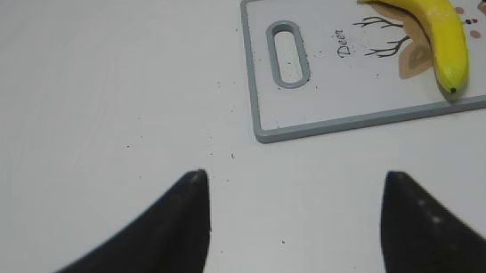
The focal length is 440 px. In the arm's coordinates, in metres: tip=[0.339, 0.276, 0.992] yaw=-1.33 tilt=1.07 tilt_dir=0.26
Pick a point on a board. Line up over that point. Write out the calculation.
Board: at (268, 101)
Spot straight below the gripper: below the image
Offset right in the image ≈ -0.028 m
Offset up in the image ≈ 0.222 m
Image right, in the arm's axes = (cos(yaw), sin(yaw)) = (cos(-1.33), sin(-1.33)) = (0.238, -0.971)
Image up, in the arm's axes = (-sin(yaw), cos(yaw)) = (0.971, 0.238)
Move = offset right × image right + offset up × image up = -0.028 × (0.238, -0.971) + 0.222 × (0.971, 0.238) = (0.209, 0.080) m
Goal = tip + move = (0.339, 0.276) + (0.209, 0.080) = (0.548, 0.356) m
Length of the move = √(0.209² + 0.080²) = 0.224 m
Already lined up (within 0.02 m)? 0.224 ≥ 0.02, so no
